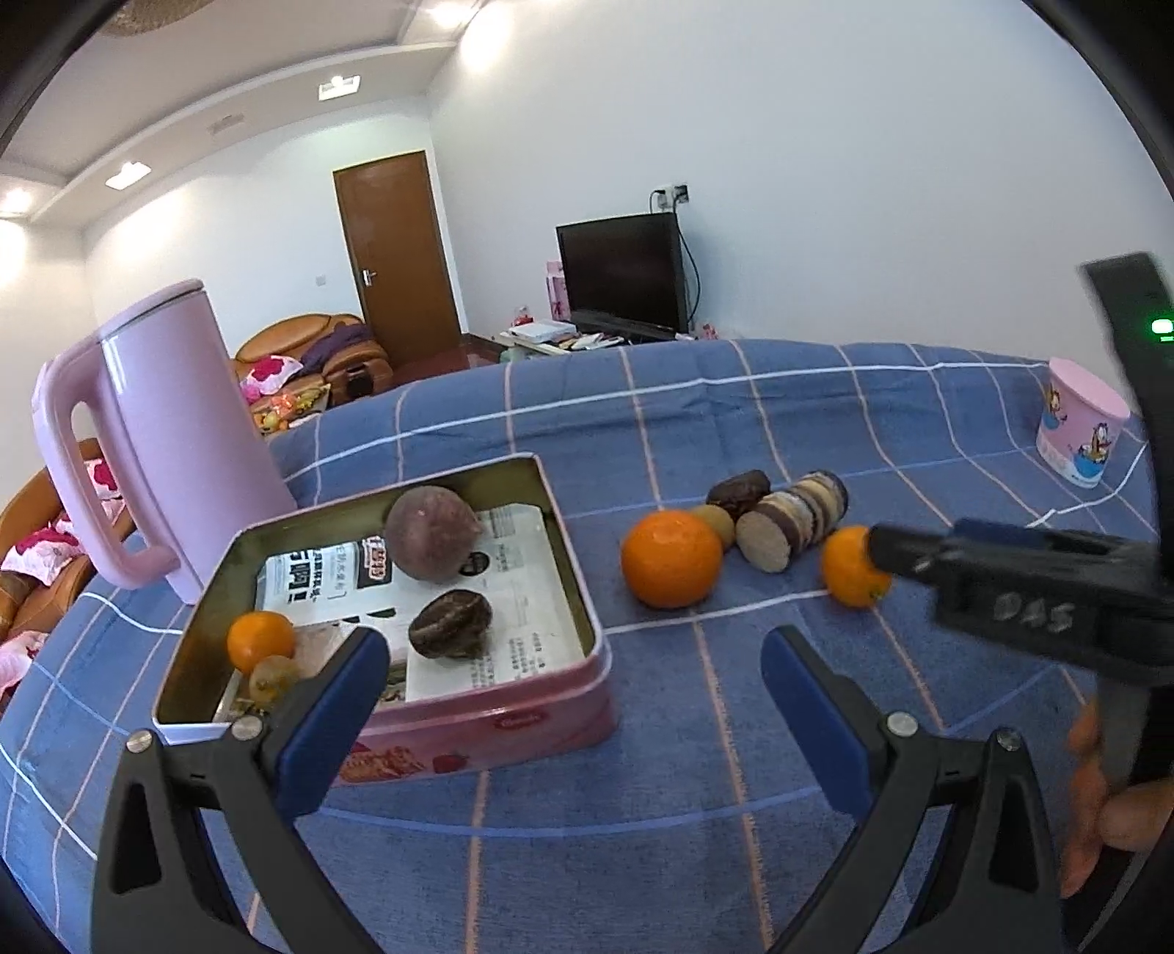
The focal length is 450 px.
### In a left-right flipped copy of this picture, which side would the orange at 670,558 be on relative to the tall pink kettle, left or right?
Left

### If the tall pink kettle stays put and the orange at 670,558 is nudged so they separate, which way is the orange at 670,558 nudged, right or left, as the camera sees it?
Right

